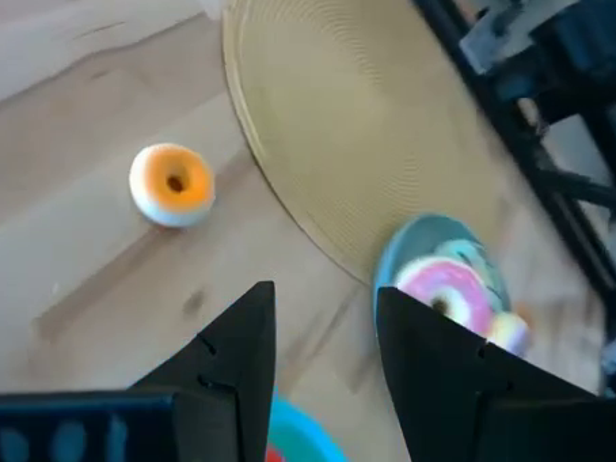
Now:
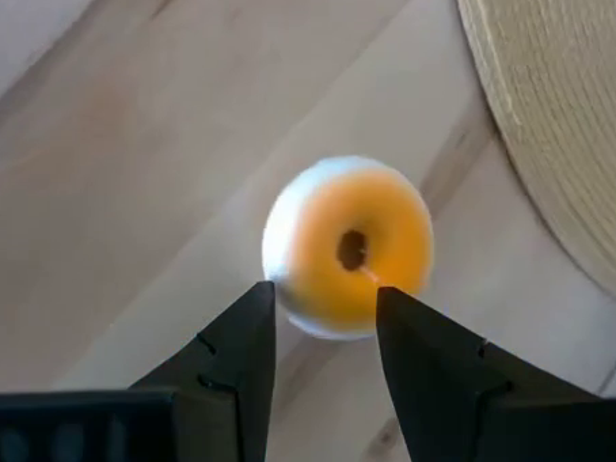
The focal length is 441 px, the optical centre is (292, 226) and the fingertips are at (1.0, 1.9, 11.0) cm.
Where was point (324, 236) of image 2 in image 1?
[159, 173]
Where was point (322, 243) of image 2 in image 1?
[159, 176]
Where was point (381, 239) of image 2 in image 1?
[186, 182]
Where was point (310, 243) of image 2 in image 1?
[153, 175]
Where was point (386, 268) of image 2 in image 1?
[192, 192]
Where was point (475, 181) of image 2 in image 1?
[244, 187]
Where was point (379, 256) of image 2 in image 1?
[188, 187]
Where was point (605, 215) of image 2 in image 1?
[326, 218]
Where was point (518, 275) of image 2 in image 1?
[275, 239]
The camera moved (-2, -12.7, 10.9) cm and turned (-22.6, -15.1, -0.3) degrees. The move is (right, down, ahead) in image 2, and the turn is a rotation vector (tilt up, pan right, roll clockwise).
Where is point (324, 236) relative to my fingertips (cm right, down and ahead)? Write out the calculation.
Match in image 1: (159, 173)
Lens distortion: small
With the camera's turn undone = (159, 173) rotated by (22.6, 15.1, 0.3) degrees = (272, -17)
Shift in y = -17 - 236 = -253 px
Pixels from centre = -17 - 226 = -243 px
Depth = (focal length * move down - pixels from centre * move ahead) / shift = (441 * (-12.7) - (-243) * 10.9) / (-253) = (-5600.7 - (-2648.7)) / (-253) = -2952 / (-253) = 11.7 cm
Right of the camera = (x - centre x) * depth / focal length = (324 - 292) * 11.7 / 441 = 0.8 cm
Down from the camera = (y - centre y) * depth / focal length = (236 - 226) * 11.7 / 441 = 0.3 cm
From the fingertips = (right, down, depth) - fingertips = (0.8, 0.3, 11.7) - (1.0, 1.9, 11.0) = (-0.2, -1.6, 0.7) cm
Between the fingers? maybe
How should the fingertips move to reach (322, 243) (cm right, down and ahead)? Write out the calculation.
Match in image 1: (159, 176)
Lens distortion: small
With the camera's turn undone = (159, 176) rotated by (22.6, 15.1, 0.3) degrees = (272, -13)
Shift in y = -13 - 243 = -256 px
Pixels from centre = -13 - 226 = -239 px
Depth = (focal length * move down - pixels from centre * move ahead) / shift = (441 * (-12.7) - (-239) * 10.9) / (-256) = (-5600.7 - (-2605.1)) / (-256) = -2995.6 / (-256) = 11.7 cm
Right of the camera = (x - centre x) * depth / focal length = (322 - 292) * 11.7 / 441 = 0.8 cm
Down from the camera = (y - centre y) * depth / focal length = (243 - 226) * 11.7 / 441 = 0.5 cm
From the fingertips = (right, down, depth) - fingertips = (0.8, 0.5, 11.7) - (1.0, 1.9, 11.0) = (-0.2, -1.4, 0.7) cm
Between the fingers? maybe
